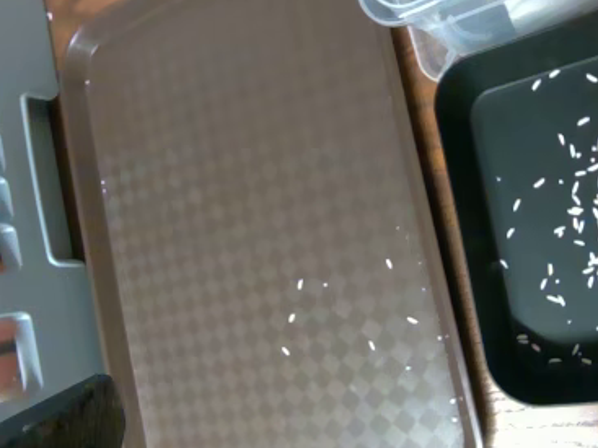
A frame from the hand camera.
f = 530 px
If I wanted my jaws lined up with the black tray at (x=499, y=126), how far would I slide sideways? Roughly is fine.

3 inches right.

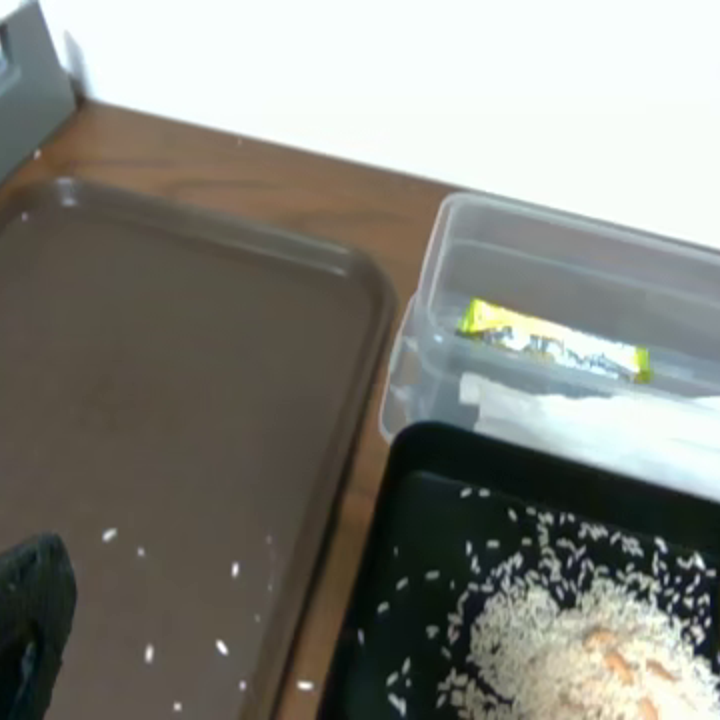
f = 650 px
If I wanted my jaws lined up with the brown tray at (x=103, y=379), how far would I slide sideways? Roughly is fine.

7 inches left.

